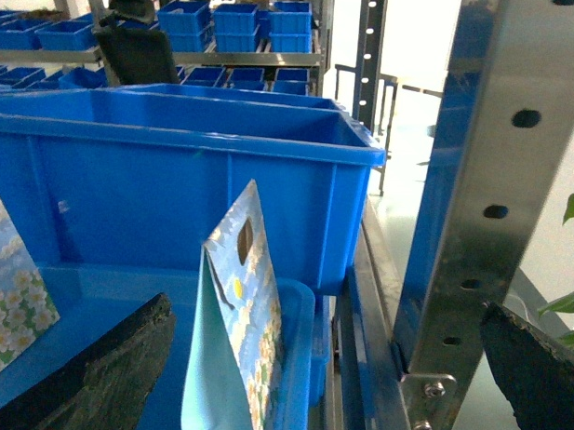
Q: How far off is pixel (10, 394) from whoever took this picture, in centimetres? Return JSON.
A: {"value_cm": 27.6}
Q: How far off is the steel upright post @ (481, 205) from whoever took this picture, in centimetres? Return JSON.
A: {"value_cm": 19.1}
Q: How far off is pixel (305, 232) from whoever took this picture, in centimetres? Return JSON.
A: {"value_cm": 37.4}
